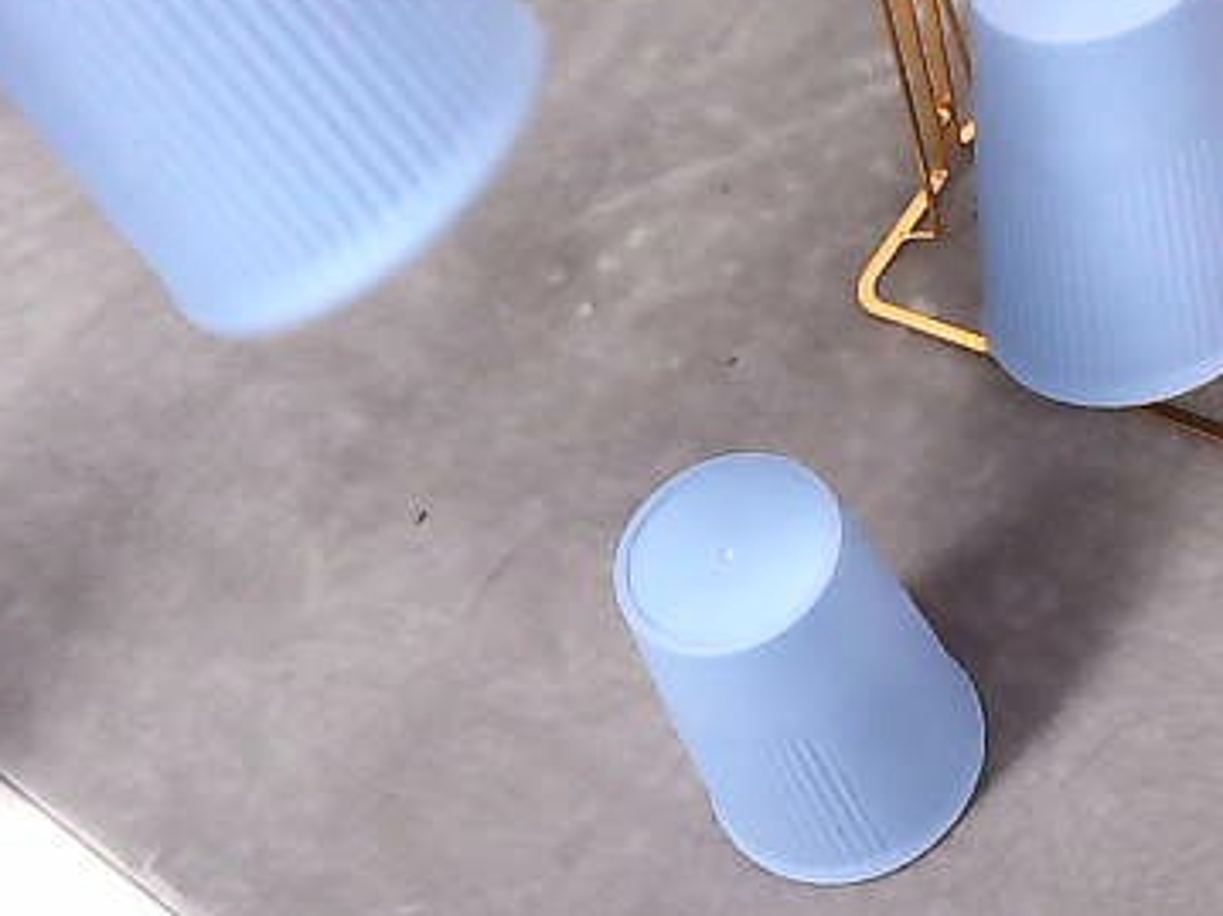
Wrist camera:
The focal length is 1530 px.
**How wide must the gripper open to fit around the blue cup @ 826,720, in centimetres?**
About 6.6 centimetres

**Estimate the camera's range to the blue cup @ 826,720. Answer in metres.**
About 0.368 metres

